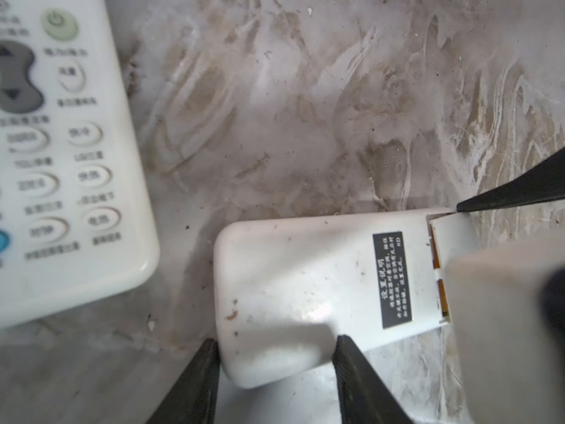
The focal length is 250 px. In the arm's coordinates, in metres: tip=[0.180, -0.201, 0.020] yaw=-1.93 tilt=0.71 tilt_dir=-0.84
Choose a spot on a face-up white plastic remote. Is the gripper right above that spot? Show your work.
Face-up white plastic remote: at (40, 237)
Spot straight below the gripper: (274, 356)
Error right in the image ≈ -0.069 m
Error up in the image ≈ 0.040 m
Image right, in the arm's axes = (cos(yaw), sin(yaw)) = (cos(-1.93), sin(-1.93)) = (-0.352, -0.936)
Image up, in the arm's axes = (-sin(yaw), cos(yaw)) = (0.936, -0.352)
Move = error right × image right + error up × image up = -0.069 × (-0.352, -0.936) + 0.040 × (0.936, -0.352) = (0.062, 0.051) m
New position = tip + move = (0.180, -0.201) + (0.062, 0.051) = (0.242, -0.150) m
Distance to move = √(0.062² + 0.051²) = 0.080 m
Lined up (within 0.02 m)? 0.080 ≥ 0.02, so no
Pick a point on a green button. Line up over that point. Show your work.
Green button: at (58, 21)
Spot straight below the gripper: (274, 356)
Error right in the image ≈ -0.070 m
Error up in the image ≈ 0.098 m
Image right, in the arm's axes = (cos(yaw), sin(yaw)) = (cos(-1.93), sin(-1.93)) = (-0.352, -0.936)
Image up, in the arm's axes = (-sin(yaw), cos(yaw)) = (0.936, -0.352)
Move = error right × image right + error up × image up = -0.070 × (-0.352, -0.936) + 0.098 × (0.936, -0.352) = (0.116, 0.031) m
New position = tip + move = (0.180, -0.201) + (0.116, 0.031) = (0.296, -0.170) m
Distance to move = √(0.116² + 0.031²) = 0.120 m
Lined up before the move (within 0.02 m)? 0.120 ≥ 0.02, so no
